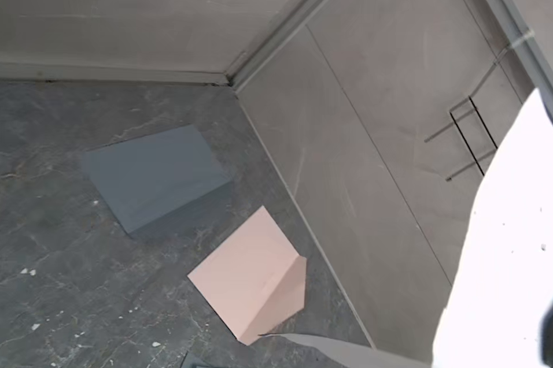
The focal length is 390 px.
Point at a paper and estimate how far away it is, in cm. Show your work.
Position in the image: (250, 278)
Endpoints: (225, 241), (286, 318)
Apparent span = √((286 − 225)² + (318 − 241)²) = 98 px
Actual span ≈ 14.9 cm
Distance from the camera = focal length × actual span / apparent span = 390 × 14.9 / 98 = 59.3 cm
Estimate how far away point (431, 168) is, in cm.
72.8
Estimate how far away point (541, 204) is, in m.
0.122
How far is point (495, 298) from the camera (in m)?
0.114
